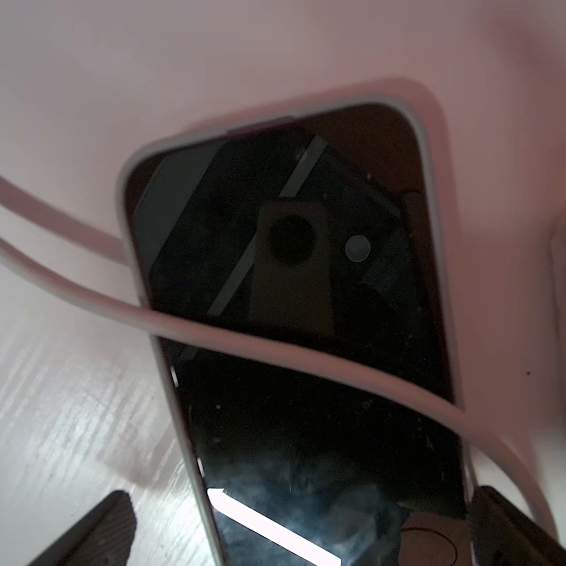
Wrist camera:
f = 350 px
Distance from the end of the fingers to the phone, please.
0.3 inches

